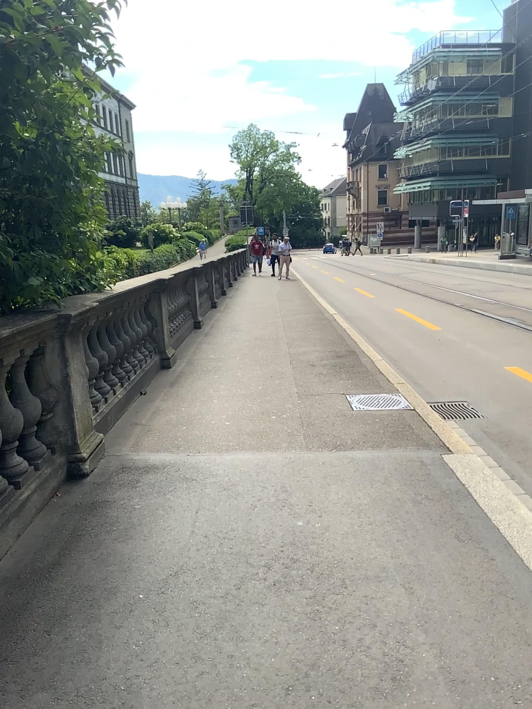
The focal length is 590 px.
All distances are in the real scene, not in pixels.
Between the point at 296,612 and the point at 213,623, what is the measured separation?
33cm

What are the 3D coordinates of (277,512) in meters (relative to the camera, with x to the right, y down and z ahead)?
(0.07, 0.91, 3.22)

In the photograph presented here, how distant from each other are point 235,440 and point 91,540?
1582mm

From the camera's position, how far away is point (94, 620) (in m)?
2.31

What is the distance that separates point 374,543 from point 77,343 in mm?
2117

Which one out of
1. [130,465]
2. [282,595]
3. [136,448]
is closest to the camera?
[282,595]

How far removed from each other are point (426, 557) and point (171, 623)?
1.22 meters

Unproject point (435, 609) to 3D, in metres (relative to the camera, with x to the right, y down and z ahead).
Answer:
(0.68, 1.05, 2.36)

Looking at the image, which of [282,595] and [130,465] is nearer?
[282,595]

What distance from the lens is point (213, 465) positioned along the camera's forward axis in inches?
153

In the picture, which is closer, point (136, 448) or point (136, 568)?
point (136, 568)

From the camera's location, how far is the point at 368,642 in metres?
2.17

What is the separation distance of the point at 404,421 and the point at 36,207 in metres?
3.16

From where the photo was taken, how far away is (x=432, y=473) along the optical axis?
12.2 feet

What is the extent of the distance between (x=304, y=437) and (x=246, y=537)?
61.4 inches

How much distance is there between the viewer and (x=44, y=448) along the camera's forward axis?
11.3 ft

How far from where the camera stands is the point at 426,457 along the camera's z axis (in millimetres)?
3965

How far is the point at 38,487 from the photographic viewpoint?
326 cm

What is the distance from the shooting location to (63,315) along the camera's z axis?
3463mm

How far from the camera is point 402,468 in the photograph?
3.80 metres

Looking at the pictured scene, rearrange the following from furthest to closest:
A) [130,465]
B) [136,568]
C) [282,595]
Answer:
[130,465] > [136,568] > [282,595]

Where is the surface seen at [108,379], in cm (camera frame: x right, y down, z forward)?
(-126, 26, 473)
